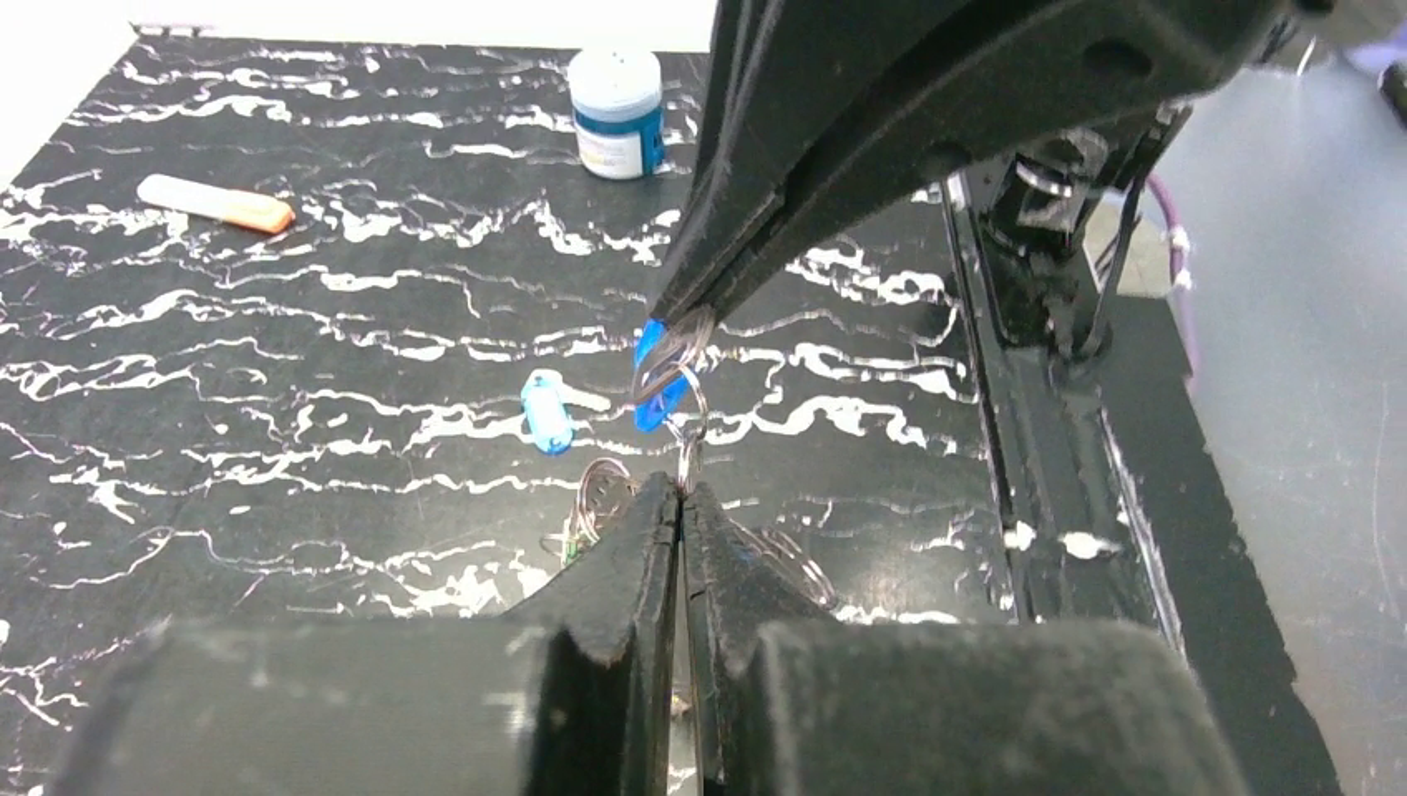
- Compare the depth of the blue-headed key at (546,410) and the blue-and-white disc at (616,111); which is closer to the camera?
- The blue-headed key
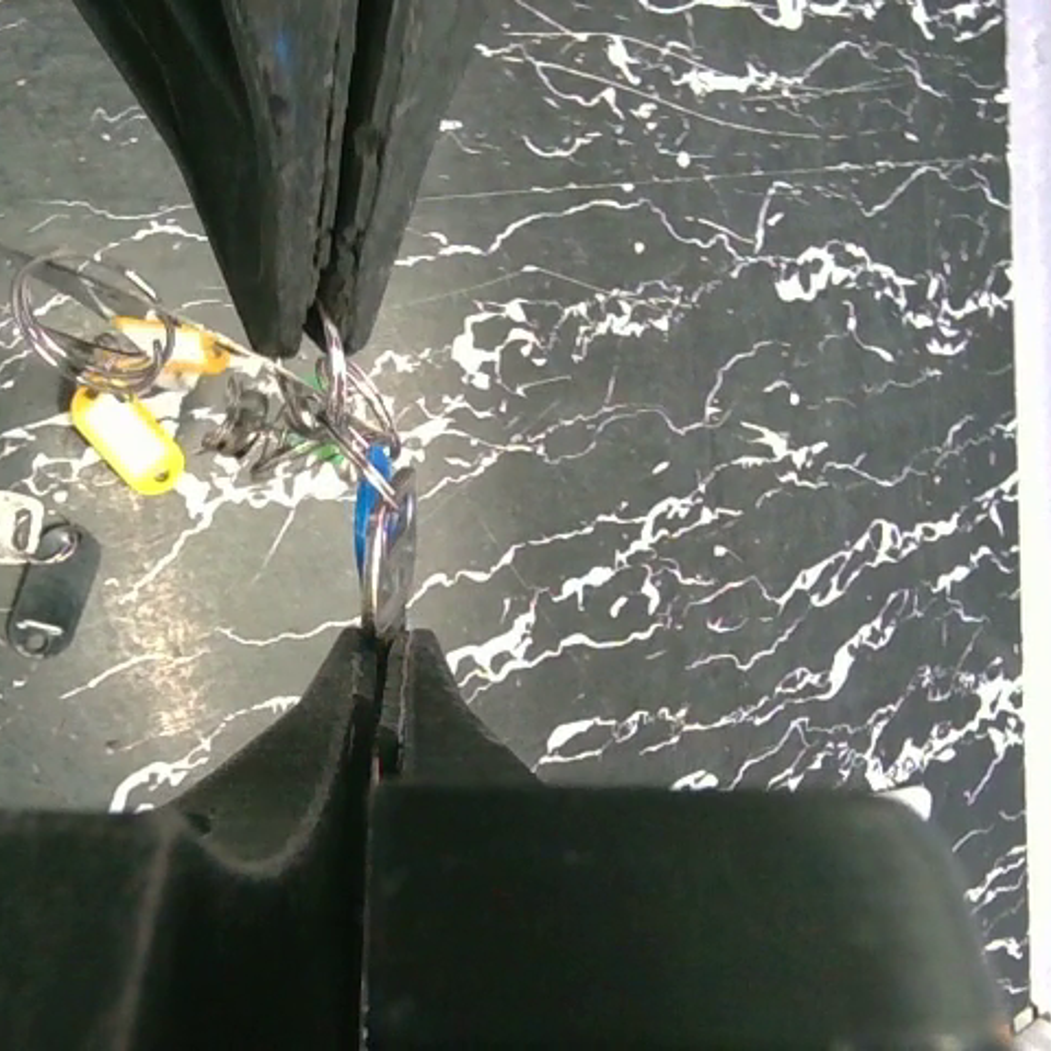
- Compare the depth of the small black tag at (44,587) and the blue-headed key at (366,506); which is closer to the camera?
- The blue-headed key
